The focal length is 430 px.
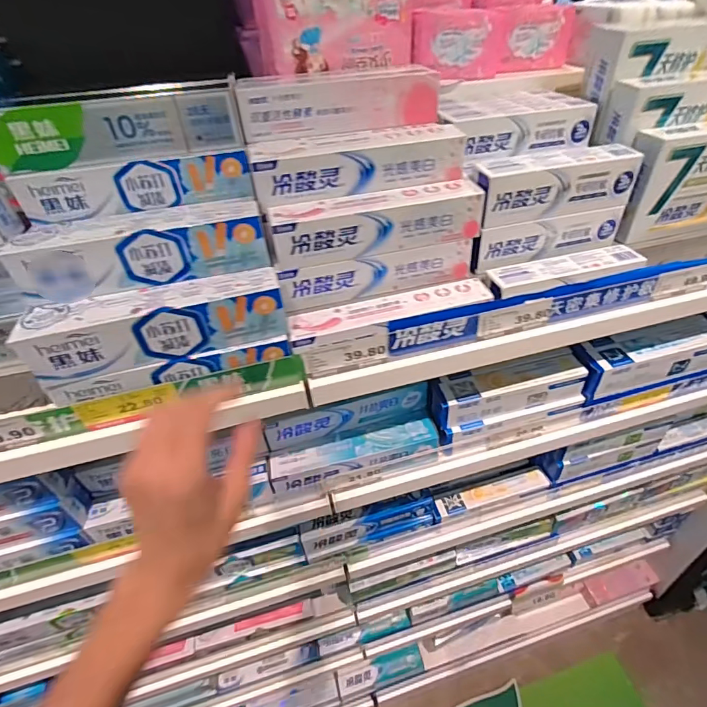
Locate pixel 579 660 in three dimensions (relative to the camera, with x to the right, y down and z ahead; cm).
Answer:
(67.9, 91.4, 124.9)

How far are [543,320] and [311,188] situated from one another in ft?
1.006

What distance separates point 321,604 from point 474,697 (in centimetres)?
69.6

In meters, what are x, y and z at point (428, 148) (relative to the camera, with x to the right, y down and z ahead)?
(0.081, -0.217, 0.443)

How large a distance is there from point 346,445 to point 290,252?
0.292 m

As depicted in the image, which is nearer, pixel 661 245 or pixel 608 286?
pixel 608 286

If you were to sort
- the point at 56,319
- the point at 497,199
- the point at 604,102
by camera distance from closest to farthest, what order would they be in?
the point at 56,319 < the point at 497,199 < the point at 604,102

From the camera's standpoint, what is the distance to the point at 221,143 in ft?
1.461

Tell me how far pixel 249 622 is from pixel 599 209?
94.8 cm

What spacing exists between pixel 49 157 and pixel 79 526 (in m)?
0.424

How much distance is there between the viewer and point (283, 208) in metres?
0.440

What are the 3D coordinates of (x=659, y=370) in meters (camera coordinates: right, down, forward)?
(0.463, 0.025, 0.615)

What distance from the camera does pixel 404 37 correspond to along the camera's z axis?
53.7 cm

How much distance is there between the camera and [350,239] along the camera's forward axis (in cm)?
44.3

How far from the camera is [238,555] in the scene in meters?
0.669

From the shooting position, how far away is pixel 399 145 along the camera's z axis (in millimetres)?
435

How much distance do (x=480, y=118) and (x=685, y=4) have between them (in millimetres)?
370

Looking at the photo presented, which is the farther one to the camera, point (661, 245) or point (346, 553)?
point (346, 553)

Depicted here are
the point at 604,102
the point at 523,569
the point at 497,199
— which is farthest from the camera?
the point at 523,569

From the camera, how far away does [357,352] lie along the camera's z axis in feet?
1.523

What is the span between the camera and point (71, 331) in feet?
1.257

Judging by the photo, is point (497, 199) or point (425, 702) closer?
point (497, 199)

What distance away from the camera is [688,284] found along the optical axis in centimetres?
51.7
